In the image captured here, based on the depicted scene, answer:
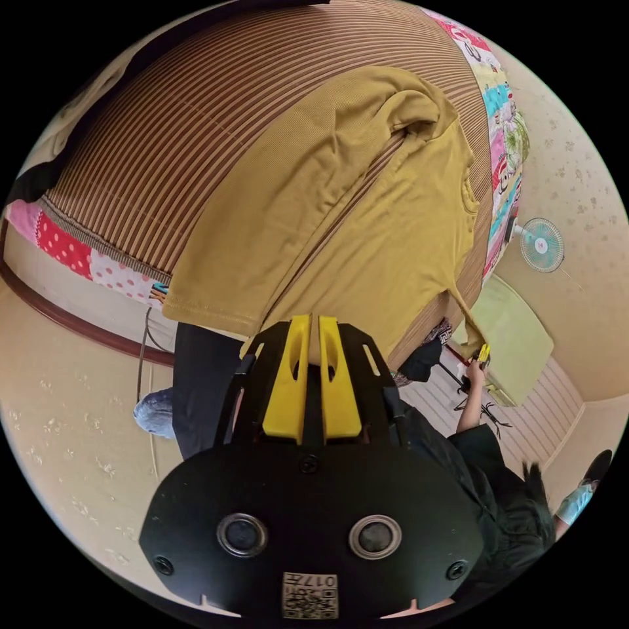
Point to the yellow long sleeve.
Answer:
(341, 216)

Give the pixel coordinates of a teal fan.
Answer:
[542, 246]

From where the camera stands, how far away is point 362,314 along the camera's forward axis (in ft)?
1.163

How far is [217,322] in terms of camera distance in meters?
0.216

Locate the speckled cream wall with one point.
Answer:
(576, 164)

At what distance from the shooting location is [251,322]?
0.799 feet

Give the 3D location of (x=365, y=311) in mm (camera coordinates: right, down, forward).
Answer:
(92, -19, 352)

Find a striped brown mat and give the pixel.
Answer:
(197,131)

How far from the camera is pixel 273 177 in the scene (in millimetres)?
153

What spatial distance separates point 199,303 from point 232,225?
98 millimetres

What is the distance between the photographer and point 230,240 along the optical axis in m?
0.172

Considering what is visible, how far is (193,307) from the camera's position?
7.46 inches

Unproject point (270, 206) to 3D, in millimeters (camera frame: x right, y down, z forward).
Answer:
(-51, -122, 170)

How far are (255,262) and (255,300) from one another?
51 mm

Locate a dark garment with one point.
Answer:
(40, 176)

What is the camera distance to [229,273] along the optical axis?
0.630ft

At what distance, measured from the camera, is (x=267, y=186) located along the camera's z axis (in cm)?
15.6

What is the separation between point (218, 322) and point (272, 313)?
7.5 centimetres

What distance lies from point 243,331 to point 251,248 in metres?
0.114
